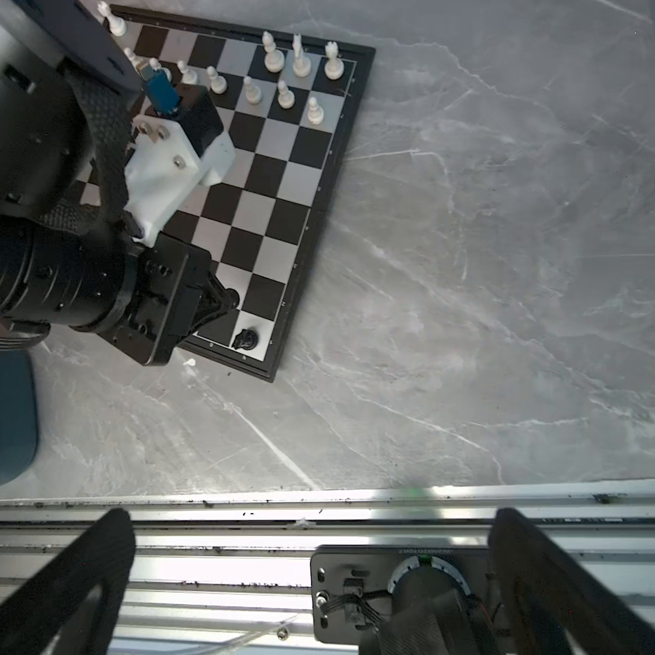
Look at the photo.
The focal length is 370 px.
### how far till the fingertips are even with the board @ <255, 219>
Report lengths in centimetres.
30.0 centimetres forward.

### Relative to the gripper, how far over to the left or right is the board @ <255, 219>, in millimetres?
My estimate is 50 millimetres left.

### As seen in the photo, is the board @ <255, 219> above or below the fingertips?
The board @ <255, 219> appears above the fingertips in the photo.

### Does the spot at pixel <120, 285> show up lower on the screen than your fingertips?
No.

